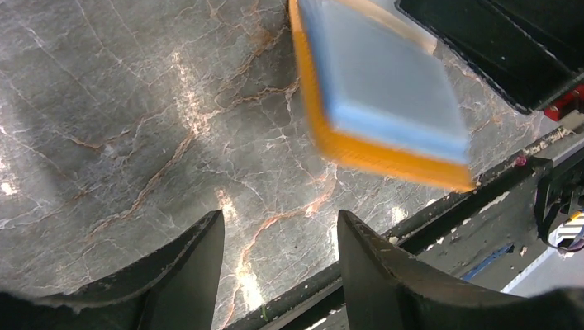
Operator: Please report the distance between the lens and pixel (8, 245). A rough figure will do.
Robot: 12 cm.
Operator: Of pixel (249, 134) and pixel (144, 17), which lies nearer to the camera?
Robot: Pixel (144, 17).
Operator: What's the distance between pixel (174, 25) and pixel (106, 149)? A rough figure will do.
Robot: 5 cm.
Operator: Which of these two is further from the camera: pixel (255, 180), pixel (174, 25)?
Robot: Pixel (255, 180).
